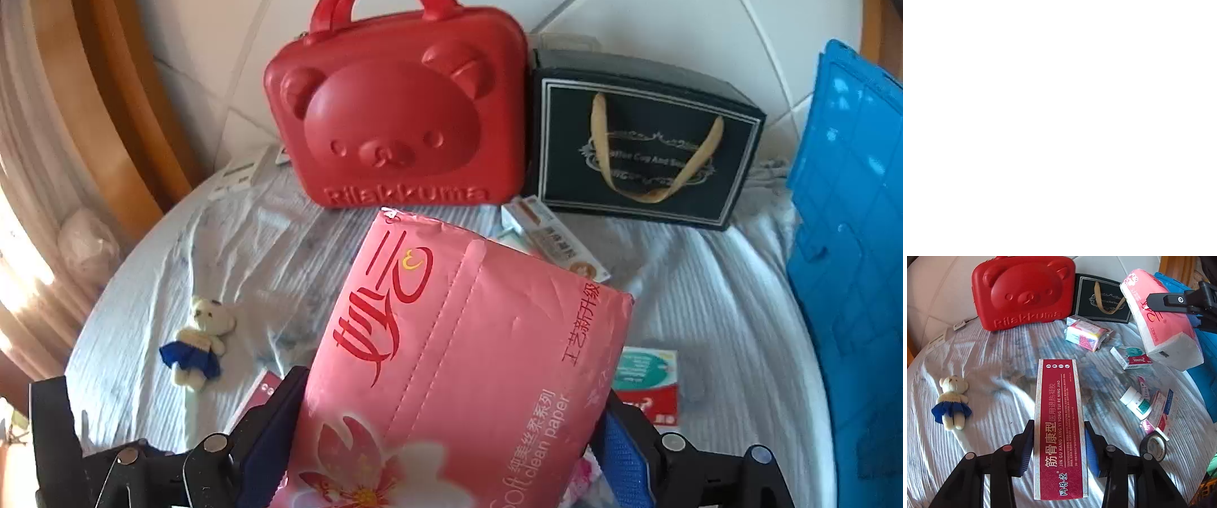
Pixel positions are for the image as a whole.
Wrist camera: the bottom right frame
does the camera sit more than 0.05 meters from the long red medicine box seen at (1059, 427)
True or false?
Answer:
True.
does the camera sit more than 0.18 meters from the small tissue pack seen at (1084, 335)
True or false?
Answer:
True.
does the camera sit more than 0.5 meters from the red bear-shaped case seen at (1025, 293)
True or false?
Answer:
False.
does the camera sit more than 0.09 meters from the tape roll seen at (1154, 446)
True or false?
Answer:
True.
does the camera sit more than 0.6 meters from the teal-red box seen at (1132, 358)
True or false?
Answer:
False.
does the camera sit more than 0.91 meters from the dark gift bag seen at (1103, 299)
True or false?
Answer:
False.
